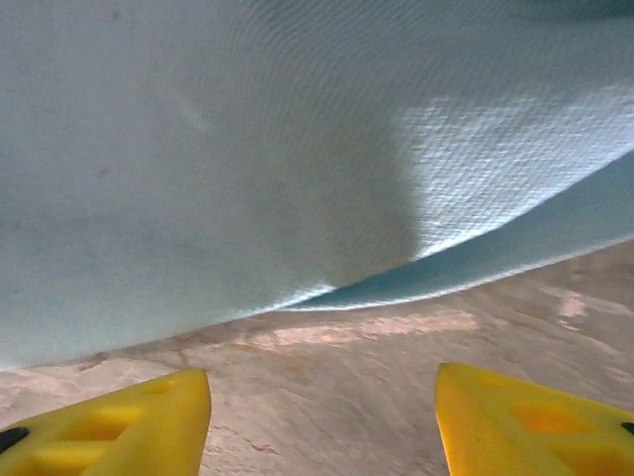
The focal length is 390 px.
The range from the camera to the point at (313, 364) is 5.7 inches.
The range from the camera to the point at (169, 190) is 5.5 inches.
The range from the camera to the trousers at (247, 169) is 5.1 inches.
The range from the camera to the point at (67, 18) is 5.2 inches.
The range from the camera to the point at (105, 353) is 7.0 inches.
